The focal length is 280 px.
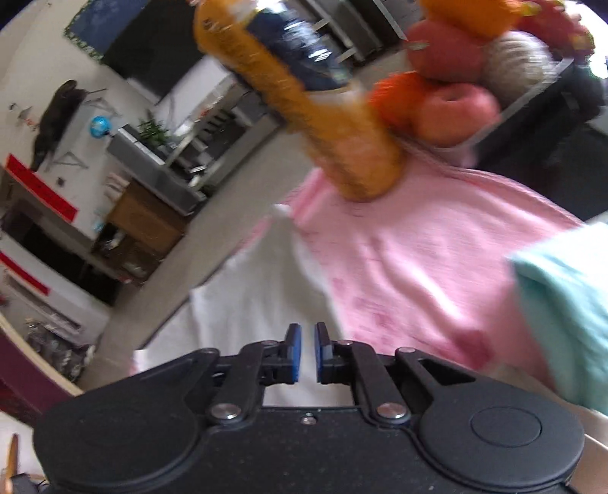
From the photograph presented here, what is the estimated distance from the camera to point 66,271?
2534mm

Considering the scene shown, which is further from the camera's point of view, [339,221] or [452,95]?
[339,221]

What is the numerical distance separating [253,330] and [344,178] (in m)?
0.184

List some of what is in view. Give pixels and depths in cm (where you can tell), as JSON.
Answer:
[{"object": "pink cloth", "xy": [410, 274], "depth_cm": 20.8}, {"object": "orange bottle", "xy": [304, 106], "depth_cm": 20.8}, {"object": "teal garment", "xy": [562, 315]}, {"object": "white garment", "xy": [251, 304], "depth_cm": 32.5}]

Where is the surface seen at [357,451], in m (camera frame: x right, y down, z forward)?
(0.009, 0.036, 0.045)

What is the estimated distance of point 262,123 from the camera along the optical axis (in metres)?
1.810

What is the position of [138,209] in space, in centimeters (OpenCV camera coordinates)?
(-126.9, -39.8, 179.6)

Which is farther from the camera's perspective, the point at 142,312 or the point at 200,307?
the point at 142,312

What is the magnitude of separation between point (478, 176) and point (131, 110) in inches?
91.06

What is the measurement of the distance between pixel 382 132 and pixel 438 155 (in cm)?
5.9

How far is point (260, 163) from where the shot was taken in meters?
1.792

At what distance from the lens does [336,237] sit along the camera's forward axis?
0.950ft

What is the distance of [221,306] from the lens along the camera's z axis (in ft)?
1.204

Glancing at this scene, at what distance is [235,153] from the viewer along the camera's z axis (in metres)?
1.949

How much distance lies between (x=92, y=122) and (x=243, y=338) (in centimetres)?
224.9

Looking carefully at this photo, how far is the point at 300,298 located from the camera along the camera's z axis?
10.79 inches

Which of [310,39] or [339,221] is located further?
[339,221]

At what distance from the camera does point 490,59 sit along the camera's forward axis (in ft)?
0.576
